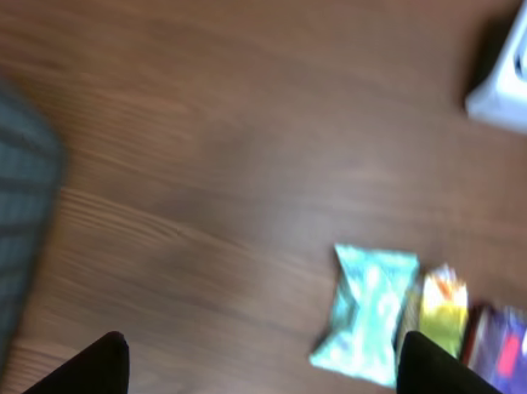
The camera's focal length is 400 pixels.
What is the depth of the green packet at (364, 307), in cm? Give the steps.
True span ≈ 13.3 cm
Edges: (351, 376), (376, 250)
Apparent span = √((376 - 351)² + (376 - 250)²) = 128 px
Distance = focal length × true span / apparent span = 400 × 13.3 / 128 = 41.6 cm
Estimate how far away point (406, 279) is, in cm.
40.7
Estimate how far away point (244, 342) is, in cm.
42.4
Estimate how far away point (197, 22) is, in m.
0.430
